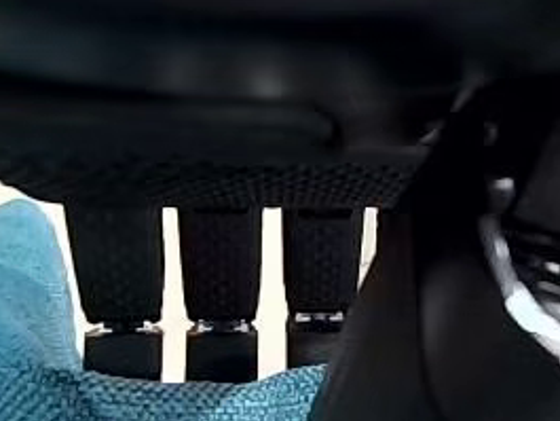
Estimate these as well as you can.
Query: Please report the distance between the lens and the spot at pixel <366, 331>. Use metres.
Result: approx. 0.08 metres
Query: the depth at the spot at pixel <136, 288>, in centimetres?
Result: approx. 13 centimetres
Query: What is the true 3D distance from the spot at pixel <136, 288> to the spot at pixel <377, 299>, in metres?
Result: approx. 0.07 metres
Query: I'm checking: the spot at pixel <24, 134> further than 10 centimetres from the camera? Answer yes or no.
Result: no
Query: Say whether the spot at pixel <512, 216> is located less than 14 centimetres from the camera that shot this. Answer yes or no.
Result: yes
